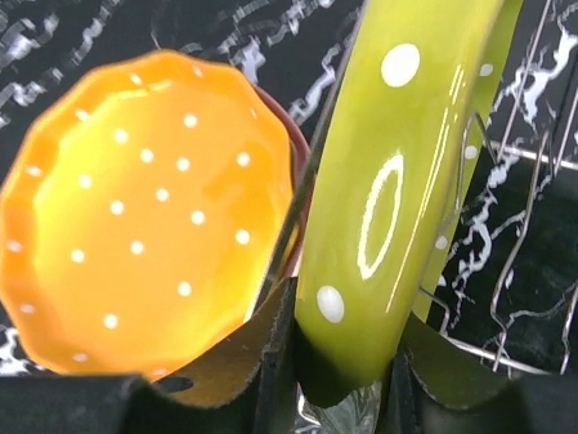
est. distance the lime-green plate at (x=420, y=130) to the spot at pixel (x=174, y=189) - 0.242m
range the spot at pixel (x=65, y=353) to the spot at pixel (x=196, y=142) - 0.141m
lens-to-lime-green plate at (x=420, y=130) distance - 0.074m
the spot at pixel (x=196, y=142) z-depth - 0.302m
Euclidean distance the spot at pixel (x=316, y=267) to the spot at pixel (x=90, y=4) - 0.389m
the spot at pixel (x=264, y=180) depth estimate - 0.280m
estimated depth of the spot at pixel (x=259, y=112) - 0.281m
